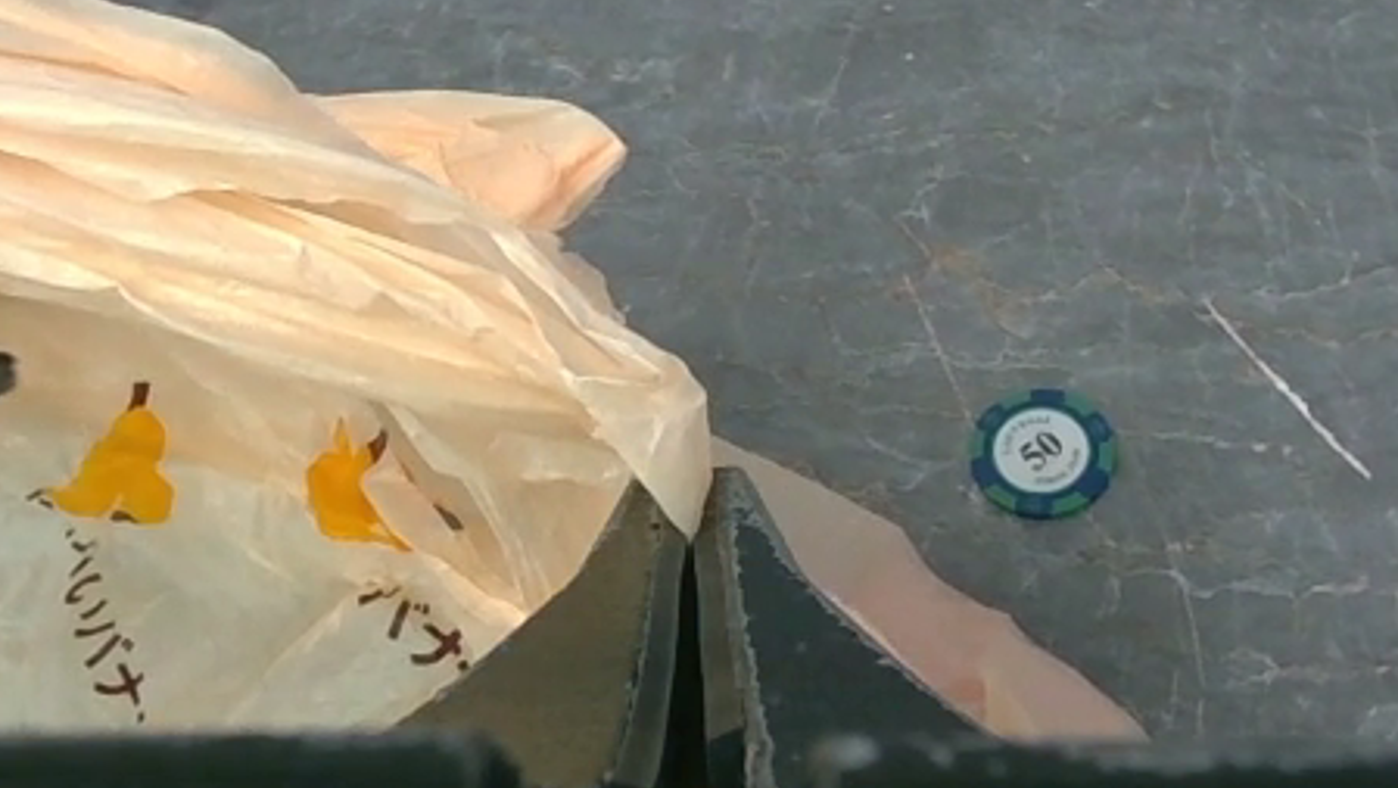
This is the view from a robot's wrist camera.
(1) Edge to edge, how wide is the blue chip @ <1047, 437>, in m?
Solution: About 0.039 m
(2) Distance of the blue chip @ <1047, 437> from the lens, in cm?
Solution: About 37.9 cm
